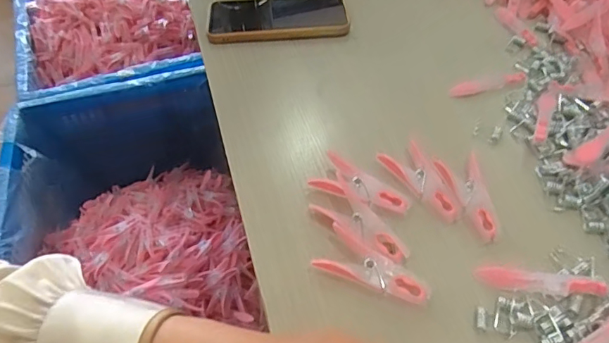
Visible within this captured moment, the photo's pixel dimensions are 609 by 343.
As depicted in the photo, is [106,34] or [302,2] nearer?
[302,2]

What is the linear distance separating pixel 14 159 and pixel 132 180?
30.6 cm

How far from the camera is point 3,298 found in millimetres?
297

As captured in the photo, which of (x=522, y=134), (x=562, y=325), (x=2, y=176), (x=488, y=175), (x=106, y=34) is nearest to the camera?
(x=562, y=325)

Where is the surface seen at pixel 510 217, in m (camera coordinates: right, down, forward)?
(0.153, 0.034, 0.358)

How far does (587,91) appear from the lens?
0.44 metres

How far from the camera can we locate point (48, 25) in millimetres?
1134

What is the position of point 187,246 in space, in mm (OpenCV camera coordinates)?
(-210, 133, 855)

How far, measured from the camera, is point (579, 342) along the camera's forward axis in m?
0.29

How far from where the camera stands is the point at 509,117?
435 mm

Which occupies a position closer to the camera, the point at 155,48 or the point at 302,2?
the point at 302,2

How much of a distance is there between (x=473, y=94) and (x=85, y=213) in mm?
759

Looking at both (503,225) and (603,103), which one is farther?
(603,103)

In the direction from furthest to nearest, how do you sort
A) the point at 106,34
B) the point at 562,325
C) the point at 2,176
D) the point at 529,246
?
the point at 106,34 → the point at 2,176 → the point at 529,246 → the point at 562,325

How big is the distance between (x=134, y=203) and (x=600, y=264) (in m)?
0.83

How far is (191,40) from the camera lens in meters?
1.15

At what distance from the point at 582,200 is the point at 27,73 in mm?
1086

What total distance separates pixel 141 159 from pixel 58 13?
1.372 ft

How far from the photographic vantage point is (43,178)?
91.9 cm

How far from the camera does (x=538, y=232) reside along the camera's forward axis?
13.86 inches

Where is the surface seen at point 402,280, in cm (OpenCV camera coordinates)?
(6.6, 7.3, 32.5)

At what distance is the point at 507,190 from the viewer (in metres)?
0.37

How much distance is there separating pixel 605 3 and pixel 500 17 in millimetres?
102
